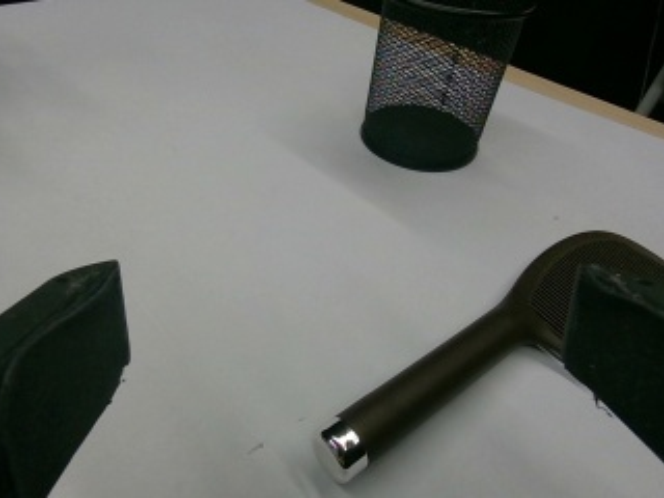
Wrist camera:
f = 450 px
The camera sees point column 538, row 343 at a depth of 19.7 centimetres.
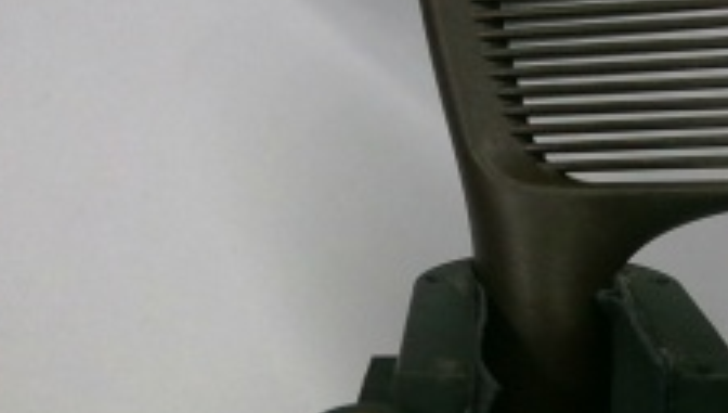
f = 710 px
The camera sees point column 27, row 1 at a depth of 24.5 centimetres.
